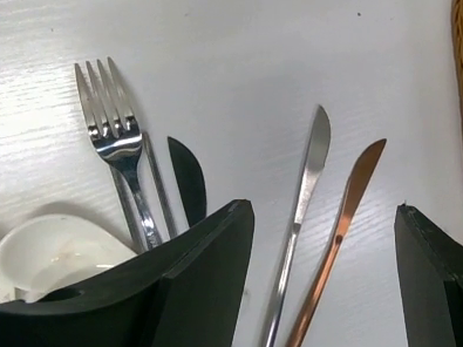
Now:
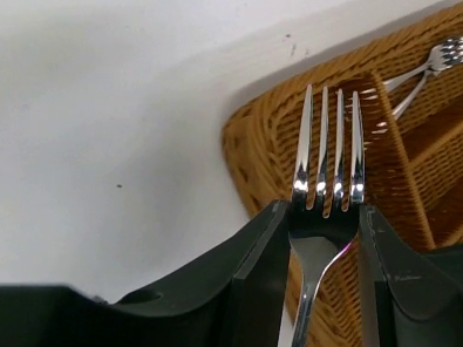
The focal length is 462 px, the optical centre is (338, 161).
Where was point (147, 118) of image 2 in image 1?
out of view
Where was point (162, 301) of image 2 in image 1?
on the gripper
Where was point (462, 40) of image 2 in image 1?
out of view
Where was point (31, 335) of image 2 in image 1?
on the gripper
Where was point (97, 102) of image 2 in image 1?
out of view
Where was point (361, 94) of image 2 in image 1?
out of view
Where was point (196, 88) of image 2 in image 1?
out of view
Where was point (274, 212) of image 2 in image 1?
on the gripper
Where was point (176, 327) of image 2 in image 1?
on the gripper
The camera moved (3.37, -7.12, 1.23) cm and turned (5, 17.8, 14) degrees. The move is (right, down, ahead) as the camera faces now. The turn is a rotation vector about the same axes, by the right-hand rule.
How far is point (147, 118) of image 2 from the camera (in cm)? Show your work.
In image 1: out of view, so can't triangulate
Estimated depth ≈ 28.4 cm
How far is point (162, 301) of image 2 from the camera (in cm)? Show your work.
In image 1: it moves with the camera, so can't triangulate
Estimated depth ≈ 6.9 cm
